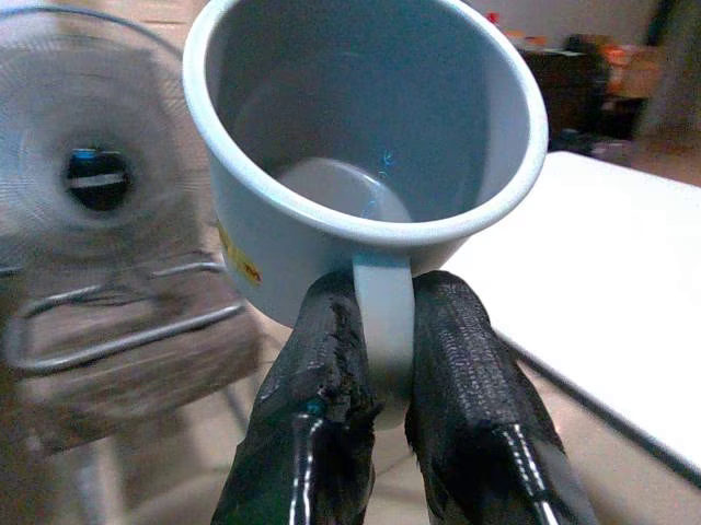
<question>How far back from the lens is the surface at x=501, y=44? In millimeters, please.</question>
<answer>Maybe 108 millimeters.</answer>
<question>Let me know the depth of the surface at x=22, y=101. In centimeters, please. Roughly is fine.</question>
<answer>58 centimeters from the camera.</answer>
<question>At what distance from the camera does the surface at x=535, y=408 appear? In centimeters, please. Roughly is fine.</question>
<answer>I'd estimate 6 centimeters.</answer>
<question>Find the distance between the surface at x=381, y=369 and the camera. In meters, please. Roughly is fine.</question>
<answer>I'd estimate 0.08 meters.</answer>
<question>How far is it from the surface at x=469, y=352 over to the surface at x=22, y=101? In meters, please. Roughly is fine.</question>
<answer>Around 0.71 meters, point to point.</answer>
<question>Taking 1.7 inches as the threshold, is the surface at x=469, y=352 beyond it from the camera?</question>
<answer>yep</answer>
